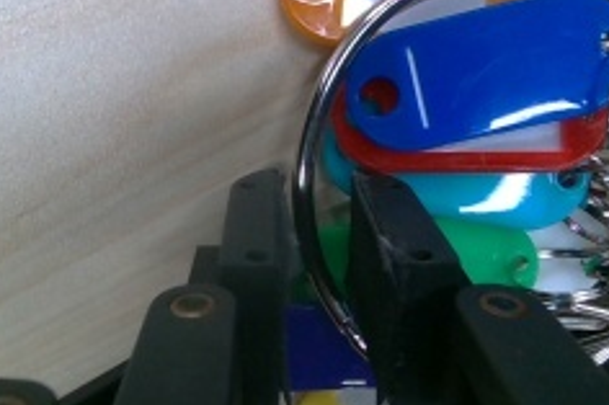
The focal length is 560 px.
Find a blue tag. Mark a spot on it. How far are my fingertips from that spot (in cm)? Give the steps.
Where the fingertips would meet: pixel (311, 218), depth ≈ 11.4 cm
Blue tag: pixel (504, 68), depth ≈ 8.3 cm
Forward = object depth − fingertip depth = 8.3 − 11.4 = -3.1 cm
Right of the fingertips ≈ 2.6 cm
Down from the fingertips ≈ -2.4 cm
Distance = √(forward² + right² + down²) = √((-3.1)² + 2.6² + (-2.4)²) = 4.7 cm
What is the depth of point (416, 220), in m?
0.08
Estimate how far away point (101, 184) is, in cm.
10.6
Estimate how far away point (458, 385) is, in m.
0.07
